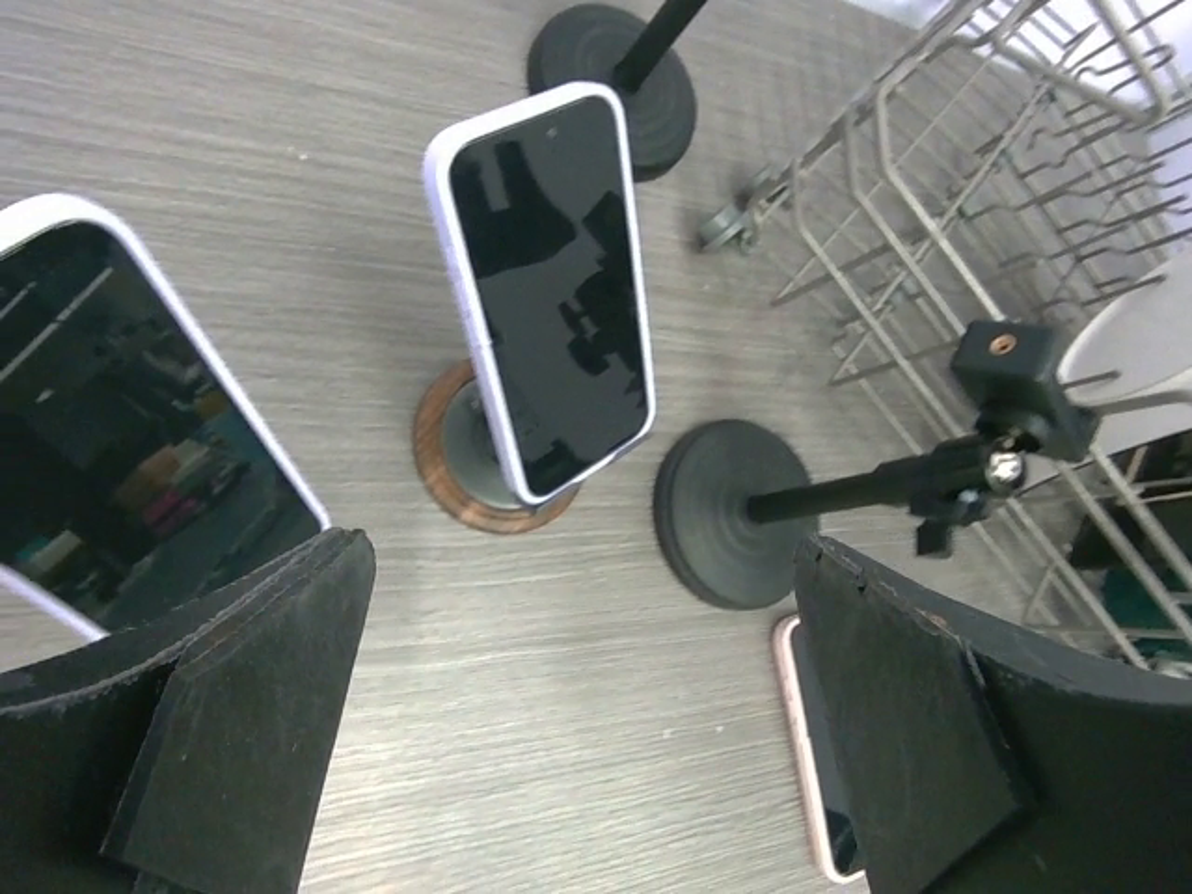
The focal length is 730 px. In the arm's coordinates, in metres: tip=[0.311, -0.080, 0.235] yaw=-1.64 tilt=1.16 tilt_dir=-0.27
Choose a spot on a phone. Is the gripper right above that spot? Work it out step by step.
Phone: at (528, 177)
Spot straight below the gripper: (384, 591)
Offset right in the image ≈ 0.008 m
Offset up in the image ≈ 0.123 m
Image right, in the arm's axes = (cos(yaw), sin(yaw)) = (cos(-1.64), sin(-1.64)) = (-0.069, -0.998)
Image up, in the arm's axes = (-sin(yaw), cos(yaw)) = (0.998, -0.069)
Move = offset right × image right + offset up × image up = 0.008 × (-0.069, -0.998) + 0.123 × (0.998, -0.069) = (0.122, -0.016) m
New position = tip + move = (0.311, -0.080) + (0.122, -0.016) = (0.433, -0.096) m
Length of the move = √(0.122² + (-0.016)²) = 0.123 m
Lined up (within 0.02 m)? 0.123 ≥ 0.02, so no
